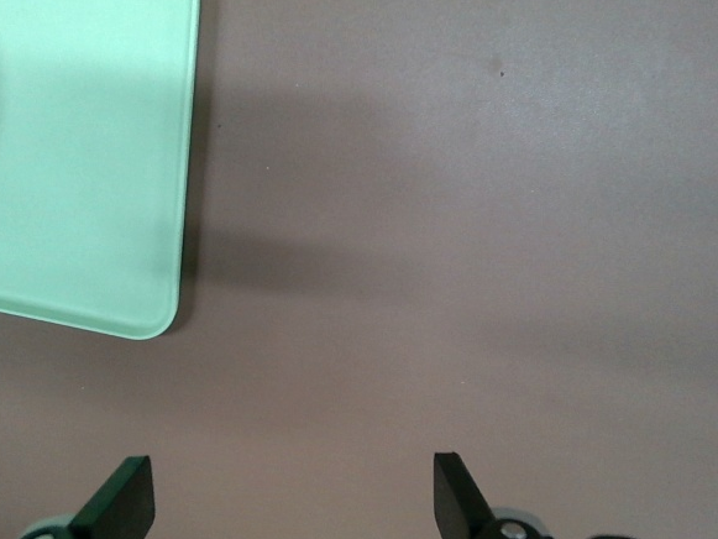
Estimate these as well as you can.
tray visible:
Y.
